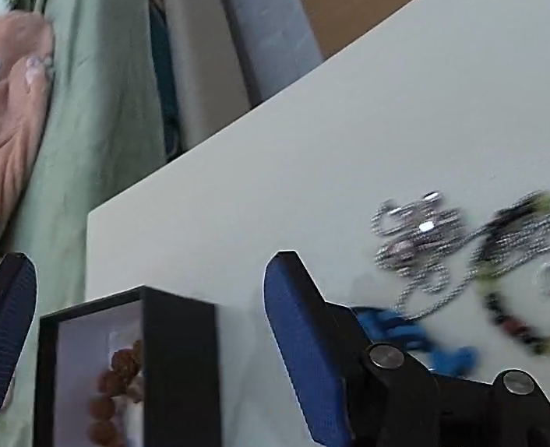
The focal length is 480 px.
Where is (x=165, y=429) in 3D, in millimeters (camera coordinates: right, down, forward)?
(-47, 102, 215)

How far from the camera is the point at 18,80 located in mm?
550

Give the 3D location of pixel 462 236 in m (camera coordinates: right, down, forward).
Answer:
(0.085, 0.008, 0.205)

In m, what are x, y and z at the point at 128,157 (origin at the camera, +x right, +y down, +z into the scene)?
(-0.151, -0.067, 0.477)

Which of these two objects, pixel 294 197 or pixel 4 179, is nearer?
pixel 294 197

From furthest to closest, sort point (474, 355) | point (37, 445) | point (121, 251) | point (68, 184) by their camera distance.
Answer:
point (68, 184)
point (121, 251)
point (37, 445)
point (474, 355)

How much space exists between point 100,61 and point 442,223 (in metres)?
0.449

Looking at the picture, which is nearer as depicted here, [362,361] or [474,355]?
[362,361]

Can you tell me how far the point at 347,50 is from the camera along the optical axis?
0.268m

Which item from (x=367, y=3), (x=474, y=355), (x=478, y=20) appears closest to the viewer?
(x=474, y=355)

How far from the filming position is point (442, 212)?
213 millimetres

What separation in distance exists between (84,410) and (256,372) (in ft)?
0.403

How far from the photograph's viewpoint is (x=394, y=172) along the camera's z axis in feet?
0.767

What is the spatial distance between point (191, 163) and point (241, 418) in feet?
0.569

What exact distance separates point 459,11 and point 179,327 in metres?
0.221

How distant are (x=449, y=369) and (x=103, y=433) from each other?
8.16 inches

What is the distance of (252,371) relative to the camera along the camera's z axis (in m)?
0.250

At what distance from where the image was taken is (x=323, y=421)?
8.3 cm

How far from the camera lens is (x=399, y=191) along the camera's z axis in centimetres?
23.0

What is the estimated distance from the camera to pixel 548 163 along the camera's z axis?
0.186m

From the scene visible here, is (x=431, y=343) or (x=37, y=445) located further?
(x=37, y=445)

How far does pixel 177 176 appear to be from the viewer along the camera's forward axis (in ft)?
1.087

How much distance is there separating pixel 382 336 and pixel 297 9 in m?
0.872
